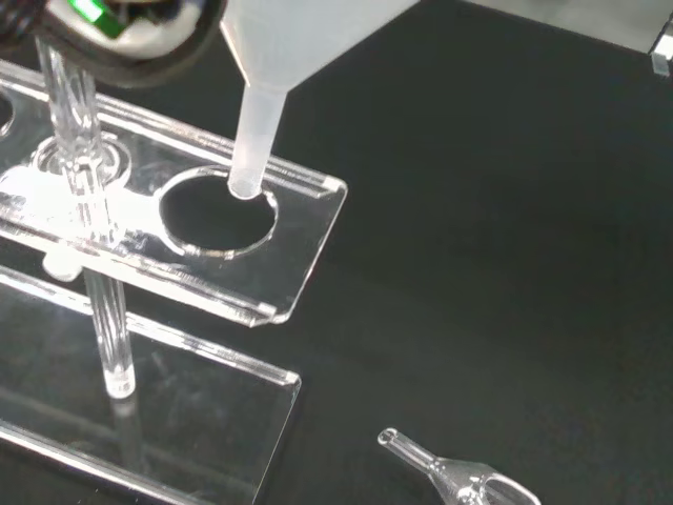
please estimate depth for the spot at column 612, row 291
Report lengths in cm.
~52.2 cm

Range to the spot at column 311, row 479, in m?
~0.380 m

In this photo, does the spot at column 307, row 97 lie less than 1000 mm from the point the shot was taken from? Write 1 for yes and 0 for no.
1

